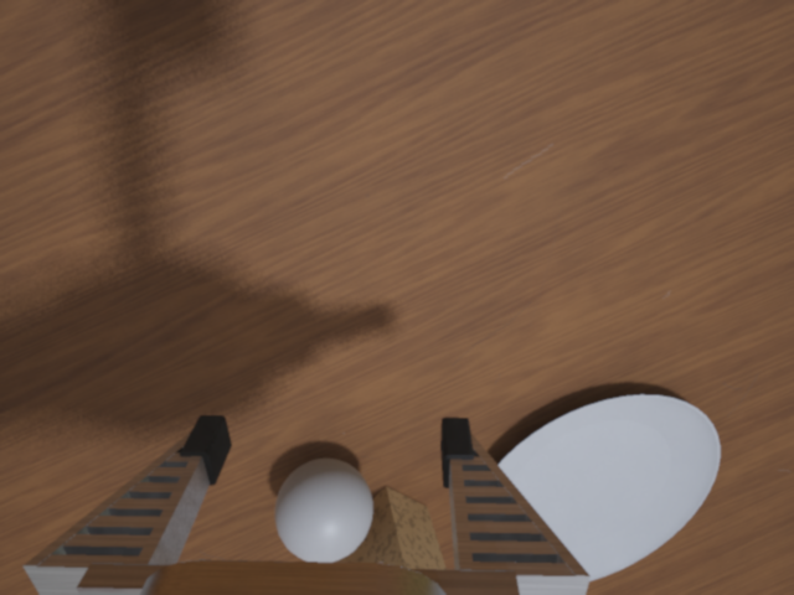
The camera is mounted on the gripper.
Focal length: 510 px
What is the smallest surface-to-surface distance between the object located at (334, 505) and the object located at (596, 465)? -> ~5.8 centimeters
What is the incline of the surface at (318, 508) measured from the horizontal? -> ~51°
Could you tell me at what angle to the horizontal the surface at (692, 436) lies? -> ~20°
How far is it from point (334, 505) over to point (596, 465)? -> ~15.1 centimeters
